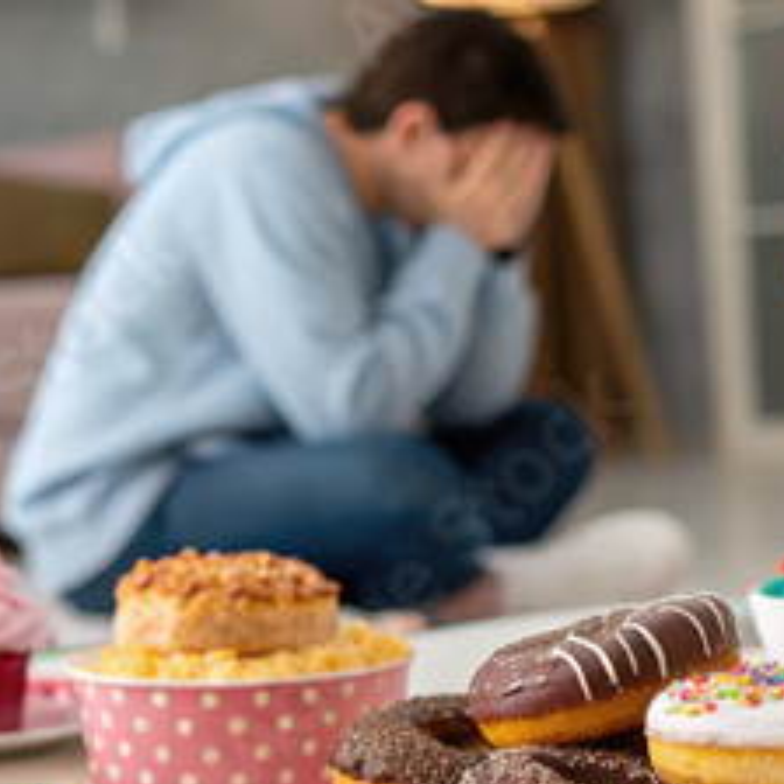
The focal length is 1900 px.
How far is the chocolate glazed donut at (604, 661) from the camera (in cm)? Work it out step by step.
Edges: (468, 711), (739, 639)
Actual span ≈ 10.8 cm
Span in the image = sqrt((739 - 468)^2 + (711 - 639)^2) = 280 px
Depth = focal length * actual span / span in the image = 1900 * 10.8 / 280 = 73.3 cm
